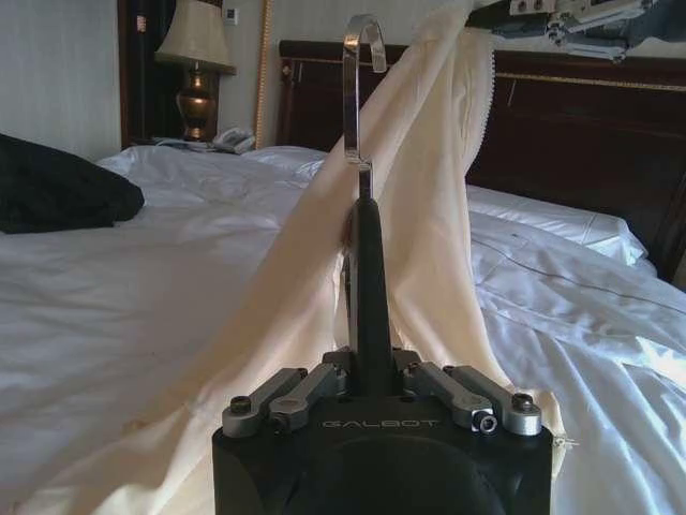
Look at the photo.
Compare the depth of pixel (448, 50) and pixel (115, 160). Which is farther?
pixel (115, 160)
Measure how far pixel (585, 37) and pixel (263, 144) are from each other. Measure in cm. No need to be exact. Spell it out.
two hundred thirty-eight centimetres
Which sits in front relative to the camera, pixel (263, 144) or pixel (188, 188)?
pixel (188, 188)
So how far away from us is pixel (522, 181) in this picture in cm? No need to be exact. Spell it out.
one hundred sixty-seven centimetres
